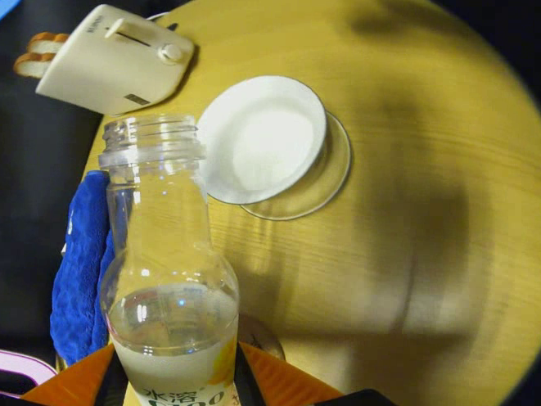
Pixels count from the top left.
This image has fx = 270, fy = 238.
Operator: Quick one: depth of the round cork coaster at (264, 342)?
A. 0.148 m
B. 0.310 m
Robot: A. 0.148 m
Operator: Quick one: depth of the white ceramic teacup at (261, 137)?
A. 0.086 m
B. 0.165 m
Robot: B. 0.165 m
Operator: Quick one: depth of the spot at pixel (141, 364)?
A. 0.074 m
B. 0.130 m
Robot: A. 0.074 m
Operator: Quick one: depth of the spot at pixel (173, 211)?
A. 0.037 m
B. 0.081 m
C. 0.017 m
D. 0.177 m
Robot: B. 0.081 m
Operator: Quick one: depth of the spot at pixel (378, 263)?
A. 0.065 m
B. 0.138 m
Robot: B. 0.138 m
